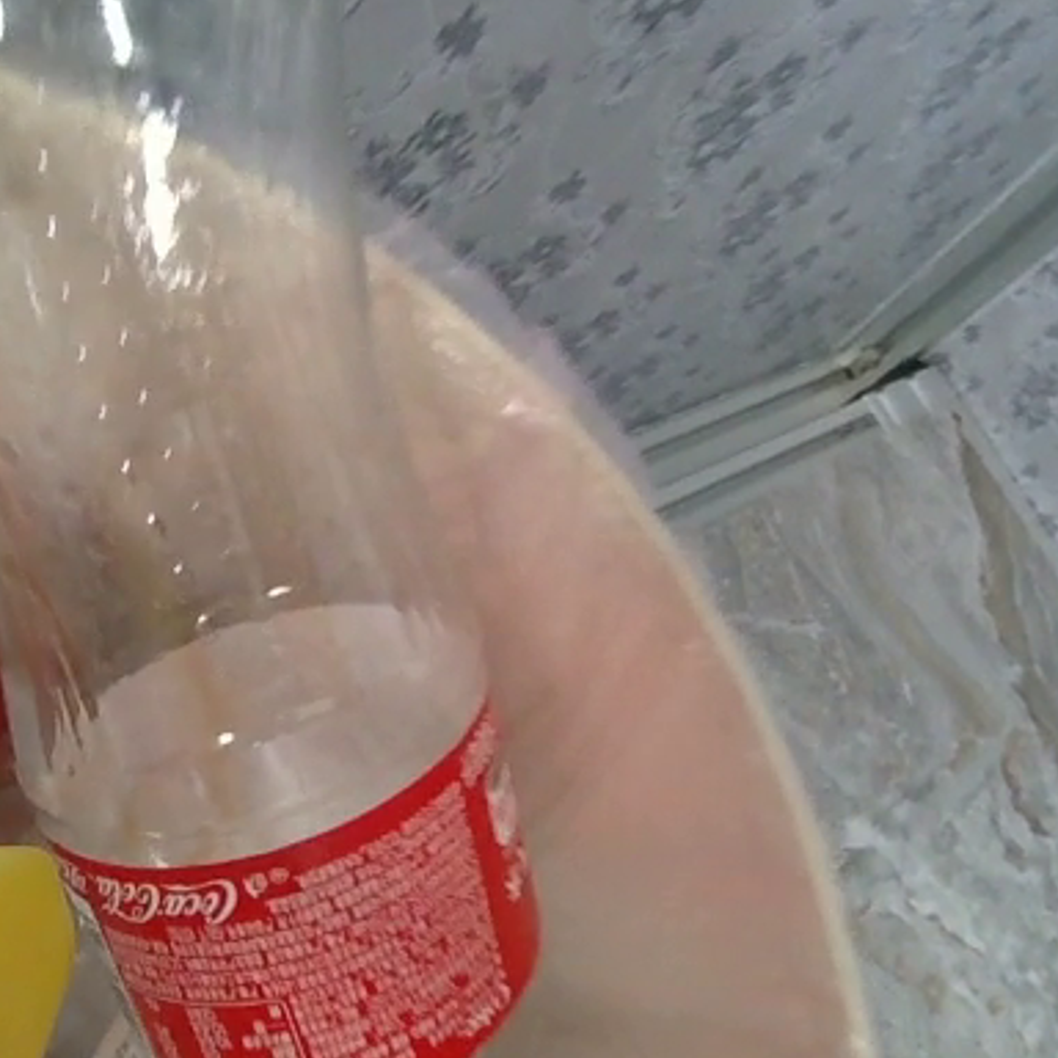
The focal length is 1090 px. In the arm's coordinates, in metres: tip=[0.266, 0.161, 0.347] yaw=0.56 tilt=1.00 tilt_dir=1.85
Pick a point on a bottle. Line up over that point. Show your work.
Bottle: at (276, 863)
Spot straight below the gripper: (439, 959)
Offset right in the image ≈ -0.021 m
Offset up in the image ≈ 0.008 m
Image right, in the arm's axes = (cos(yaw), sin(yaw)) = (cos(0.56), sin(0.56)) = (0.847, 0.531)
Image up, in the arm's axes = (-sin(yaw), cos(yaw)) = (-0.531, 0.847)
Move = offset right × image right + offset up × image up = -0.021 × (0.847, 0.531) + 0.008 × (-0.531, 0.847) = (-0.022, -0.004) m
New position = tip + move = (0.266, 0.161) + (-0.022, -0.004) = (0.244, 0.157) m
Length of the move = √((-0.022)² + (-0.004)²) = 0.022 m
Lined up already (within 0.02 m)? 0.022 ≥ 0.02, so no
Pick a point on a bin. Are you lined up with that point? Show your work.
Bin: at (703, 753)
Spot straight below the gripper: (439, 959)
Offset right in the image ≈ 0.038 m
Offset up in the image ≈ 0.029 m
Image right, in the arm's axes = (cos(yaw), sin(yaw)) = (cos(0.56), sin(0.56)) = (0.847, 0.531)
Image up, in the arm's axes = (-sin(yaw), cos(yaw)) = (-0.531, 0.847)
Move = offset right × image right + offset up × image up = 0.038 × (0.847, 0.531) + 0.029 × (-0.531, 0.847) = (0.017, 0.045) m
New position = tip + move = (0.266, 0.161) + (0.017, 0.045) = (0.283, 0.206) m
Length of the move = √(0.017² + 0.045²) = 0.048 m
Lined up (within 0.02 m)? 0.048 ≥ 0.02, so no
